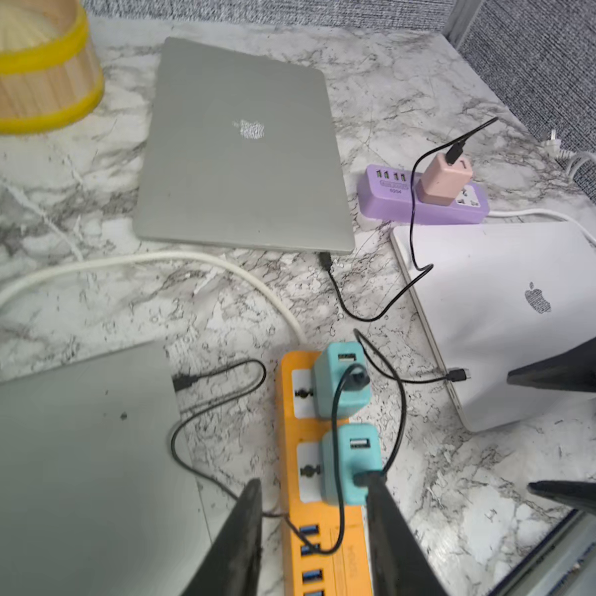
Centering the tool tip on the teal charger at <358, 439> calls for a sideways translation of 3 centimetres to the right.
In the wrist camera frame, the gripper points at the gray laptop at <243, 177> by going up.
Measured against the claw, the gray laptop at <243, 177> lies left.
Depth-wise, along the approach, the teal charger at <358, 439> lies in front of the fingers by 8 centimetres.
The forward offset of the gray laptop at <243, 177> from the gripper's fingertips along the tool axis is 30 centimetres.
